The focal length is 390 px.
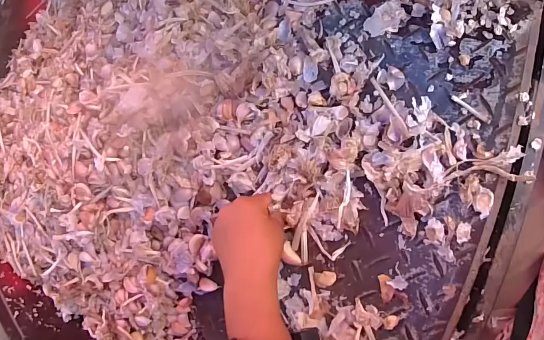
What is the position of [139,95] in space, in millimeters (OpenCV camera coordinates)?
(-174, -91, 476)

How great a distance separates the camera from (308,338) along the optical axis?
0.371 metres

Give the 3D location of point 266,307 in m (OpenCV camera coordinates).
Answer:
(-0.008, 0.124, 0.334)

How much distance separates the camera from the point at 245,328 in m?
0.327

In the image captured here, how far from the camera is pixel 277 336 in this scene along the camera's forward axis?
0.330 metres

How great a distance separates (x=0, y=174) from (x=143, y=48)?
370 mm

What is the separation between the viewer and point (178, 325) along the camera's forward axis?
0.540 metres

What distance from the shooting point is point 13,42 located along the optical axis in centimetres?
67.2

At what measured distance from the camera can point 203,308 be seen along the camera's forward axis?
530mm

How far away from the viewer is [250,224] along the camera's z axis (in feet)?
1.223

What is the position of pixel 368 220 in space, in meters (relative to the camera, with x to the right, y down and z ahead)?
(0.103, 0.056, 0.408)

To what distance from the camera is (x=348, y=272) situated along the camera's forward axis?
0.418 meters

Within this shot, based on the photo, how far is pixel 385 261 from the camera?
39.3 centimetres
